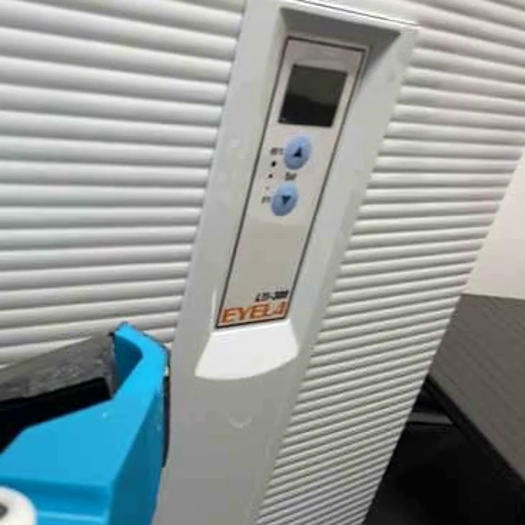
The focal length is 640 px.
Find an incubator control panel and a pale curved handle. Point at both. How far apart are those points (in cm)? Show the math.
Incubator control panel: pixel (258, 248), depth ≈ 25.2 cm
Pale curved handle: pixel (248, 351), depth ≈ 27.6 cm
Gap in the image plane ≈ 4.3 cm
Depth gap = 27.6 - 25.2 = 2.4 cm
Total distance = sqrt(gap in the image plane^2 + depth gap^2) = sqrt(4.3^2 + 2.4^2) = 4.9 cm
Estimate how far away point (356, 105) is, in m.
0.24
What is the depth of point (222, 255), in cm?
24.3
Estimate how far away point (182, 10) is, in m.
0.19
